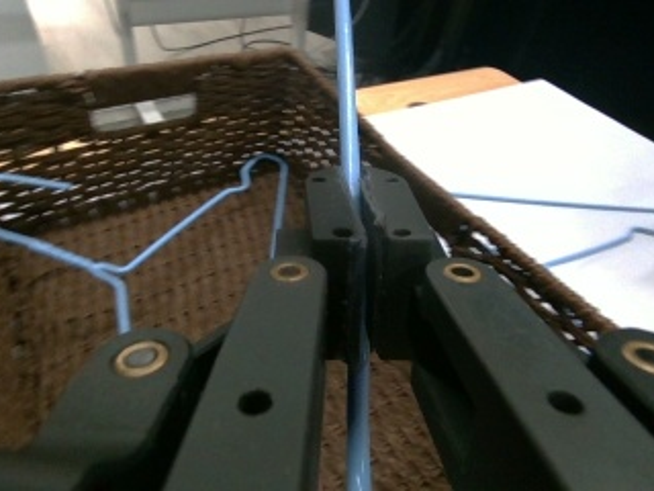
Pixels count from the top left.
the point at (575, 193) vs the point at (426, 189), which is further away
Answer:
the point at (575, 193)
Under 500 millimetres from the camera, the point at (78, 318)?
Answer:
yes
From where this photo was taken, how far away is the point at (597, 146), in mm? Roughly is fine. Write numbers in words.
Answer:
six hundred one millimetres
Find the distance between the point at (148, 275) and the camera. I need it in mm. Roughly is fine. Write numbers in words.
Answer:
three hundred thirty-five millimetres
